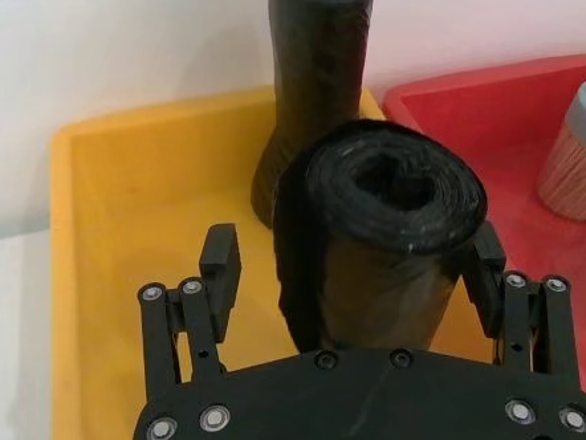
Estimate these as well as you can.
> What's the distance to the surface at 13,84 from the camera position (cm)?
28.5 centimeters
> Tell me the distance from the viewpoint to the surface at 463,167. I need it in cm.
13.9 centimeters
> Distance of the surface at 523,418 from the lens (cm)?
10.7 centimeters
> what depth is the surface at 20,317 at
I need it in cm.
30.1 centimeters
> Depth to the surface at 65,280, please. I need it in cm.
24.3 centimeters
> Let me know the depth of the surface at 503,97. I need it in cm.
35.2 centimeters
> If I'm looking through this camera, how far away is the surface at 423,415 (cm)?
11.0 centimeters
